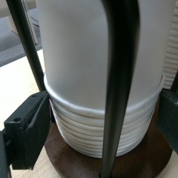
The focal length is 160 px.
How far into the scene is the spot at (18,64), counting from the camera?
roughly 226 mm
How far into the scene is the bottom cup rims seen at (82,126), counting from the camera?
roughly 79 mm
How far into the scene is the spot at (59,170), counting from the camera?
roughly 110 mm
How far into the scene is the spot at (144,19), counting from the camera?
roughly 50 mm
